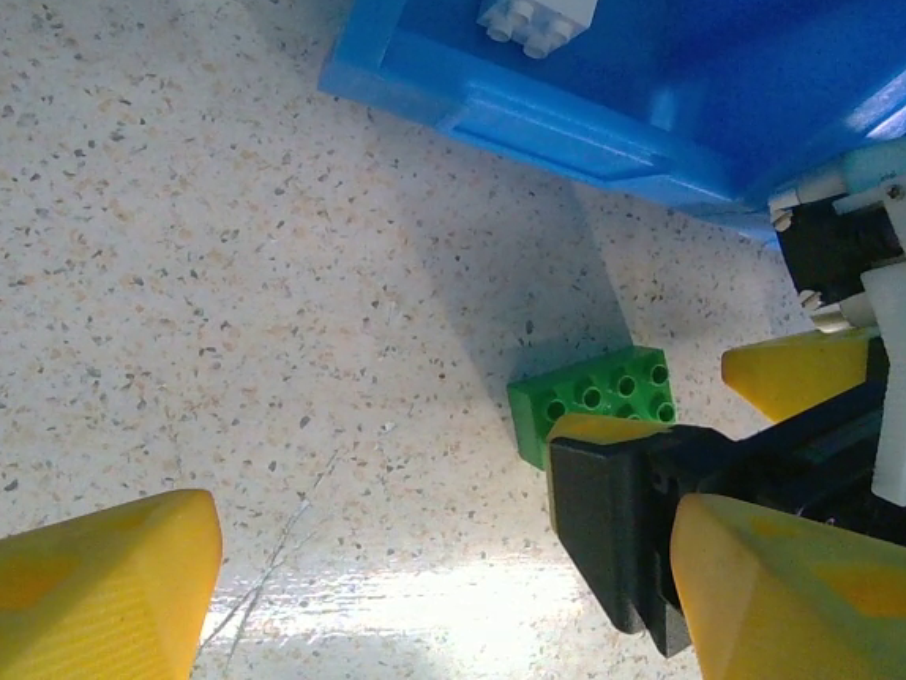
Operator: Give me the side offset to the blue tray at <748, 49>, measured from the fingertips.
Robot: right 11.1 cm
Operator: On which side, left or right, of the fingers is the green brick at <622, 384>?
Robot: right
Operator: Looking at this wrist-camera photo, should the end effector go up or down to be pointed right at the blue tray at <748, 49>?
Robot: up
Operator: Tell me the along-axis distance from the gripper's tips to the blue tray at <748, 49>.
Robot: ~17.8 cm
Operator: how much further forward from the fingertips to the green brick at <622, 384>
Robot: ~13.6 cm
